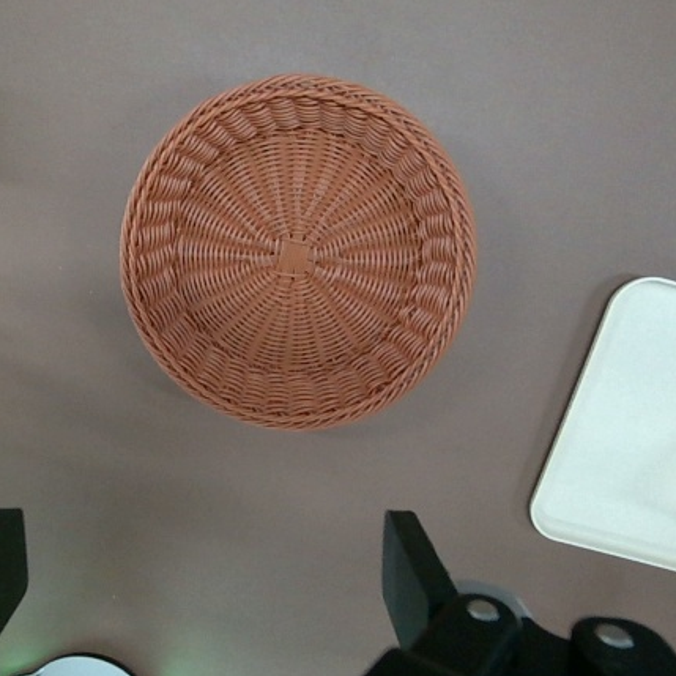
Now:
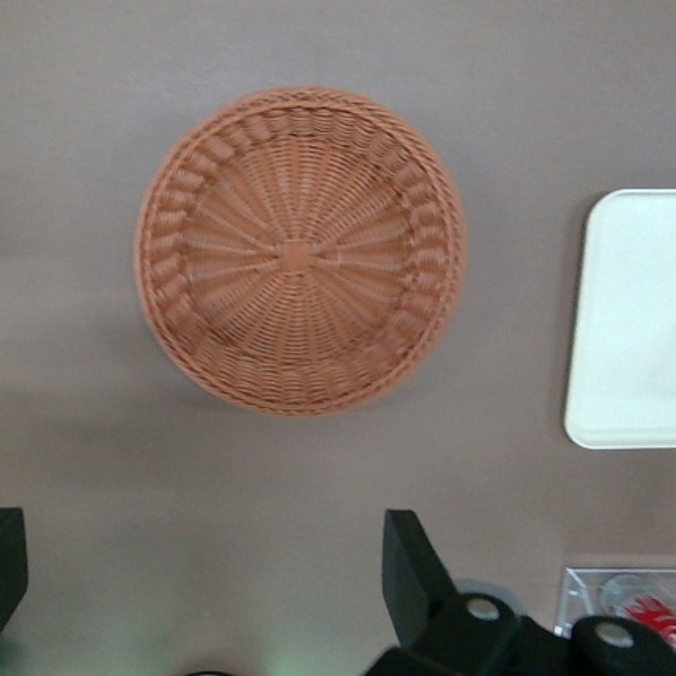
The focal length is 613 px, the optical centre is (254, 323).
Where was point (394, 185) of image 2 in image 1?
[414, 209]
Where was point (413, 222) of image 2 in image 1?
[424, 254]
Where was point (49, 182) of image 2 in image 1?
[61, 115]
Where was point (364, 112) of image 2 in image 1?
[400, 124]
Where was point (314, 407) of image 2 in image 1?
[270, 418]
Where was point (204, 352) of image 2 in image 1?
[172, 331]
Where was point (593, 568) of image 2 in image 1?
hidden
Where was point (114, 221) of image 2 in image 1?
[116, 173]
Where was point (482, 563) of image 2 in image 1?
hidden
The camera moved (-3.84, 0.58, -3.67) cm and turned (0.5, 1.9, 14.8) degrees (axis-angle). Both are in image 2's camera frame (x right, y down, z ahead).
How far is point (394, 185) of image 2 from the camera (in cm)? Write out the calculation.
Same point in image 1: (414, 209)
Lens distortion: small
With the camera's turn undone = (414, 209) rotated by (-0.5, -1.9, -14.8) degrees = (359, 181)
Disparity in x = 359 − 394 = -35 px
Pixels from centre = 359 − 254 = 105 px
Depth = (focal length × move right − pixels from centre × move ahead) / disparity = (613 × (-3.84) − 105 × (-3.67)) / (-35) = (-2353.92 − (-385.35)) / (-35) = -1968.57 / (-35) = 56.2 cm
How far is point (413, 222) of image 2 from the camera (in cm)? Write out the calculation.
Same point in image 1: (424, 254)
Lens distortion: small
With the camera's turn undone = (424, 254) rotated by (-0.5, -1.9, -14.8) degrees = (380, 222)
Disparity in x = 380 − 413 = -33 px
Pixels from centre = 380 − 254 = 126 px
Depth = (focal length × move right − pixels from centre × move ahead) / disparity = (613 × (-3.84) − 126 × (-3.67)) / (-33) = (-2353.92 − (-462.42)) / (-33) = -1891.5 / (-33) = 57.3 cm
